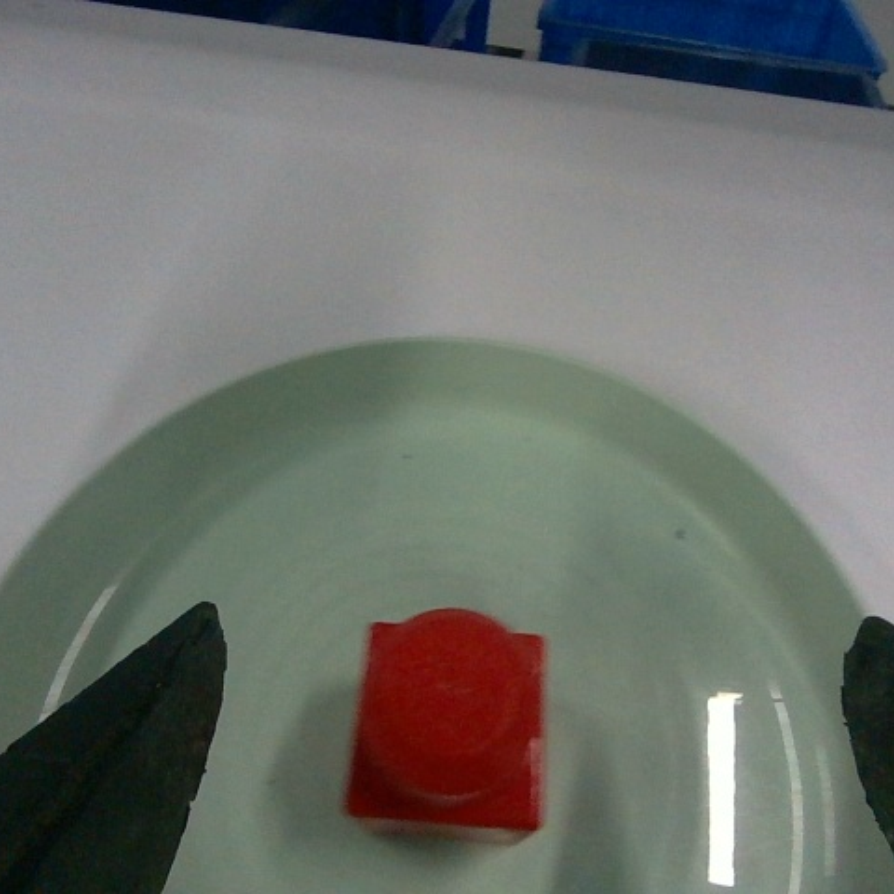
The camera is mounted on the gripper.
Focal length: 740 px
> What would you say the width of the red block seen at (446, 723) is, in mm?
I'd estimate 27 millimeters.
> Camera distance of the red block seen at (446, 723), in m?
It's about 0.098 meters away.
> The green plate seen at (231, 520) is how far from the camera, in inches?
It's roughly 6.7 inches from the lens.
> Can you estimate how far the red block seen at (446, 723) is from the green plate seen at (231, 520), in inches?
My estimate is 3.6 inches.
